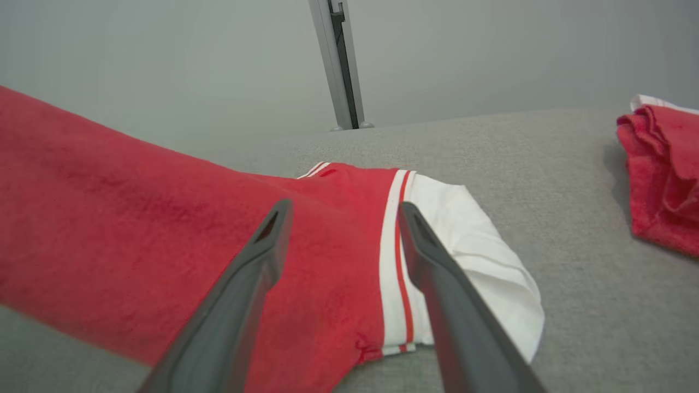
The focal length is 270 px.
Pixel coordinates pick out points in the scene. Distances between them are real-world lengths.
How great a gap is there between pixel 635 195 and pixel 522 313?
0.125m

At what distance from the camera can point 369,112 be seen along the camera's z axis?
67.2 cm

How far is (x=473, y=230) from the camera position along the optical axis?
183 millimetres

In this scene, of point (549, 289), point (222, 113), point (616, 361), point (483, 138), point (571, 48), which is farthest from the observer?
point (222, 113)

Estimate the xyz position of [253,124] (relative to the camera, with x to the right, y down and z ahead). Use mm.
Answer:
(-251, -184, 721)

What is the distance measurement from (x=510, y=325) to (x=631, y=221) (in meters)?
0.123

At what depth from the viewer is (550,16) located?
0.503m

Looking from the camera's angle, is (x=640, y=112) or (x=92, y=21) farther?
(x=92, y=21)

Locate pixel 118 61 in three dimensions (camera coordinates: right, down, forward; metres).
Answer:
(-0.573, -0.329, 0.652)

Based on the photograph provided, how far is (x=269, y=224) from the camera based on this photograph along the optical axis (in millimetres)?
93

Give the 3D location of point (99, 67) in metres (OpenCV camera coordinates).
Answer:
(-0.637, -0.322, 0.666)

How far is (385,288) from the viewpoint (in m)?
0.158

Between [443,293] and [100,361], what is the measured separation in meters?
0.212

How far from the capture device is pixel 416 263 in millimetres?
84

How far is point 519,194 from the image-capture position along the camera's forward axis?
0.208 metres

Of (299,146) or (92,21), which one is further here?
(92,21)

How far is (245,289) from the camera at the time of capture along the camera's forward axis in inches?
2.77

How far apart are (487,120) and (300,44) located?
17.70 inches

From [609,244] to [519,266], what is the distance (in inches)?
2.56

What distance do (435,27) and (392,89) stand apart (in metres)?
0.150

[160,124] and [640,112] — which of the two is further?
[160,124]

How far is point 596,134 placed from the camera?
0.264 metres

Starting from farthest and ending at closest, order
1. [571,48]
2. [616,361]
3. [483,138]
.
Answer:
[571,48], [483,138], [616,361]
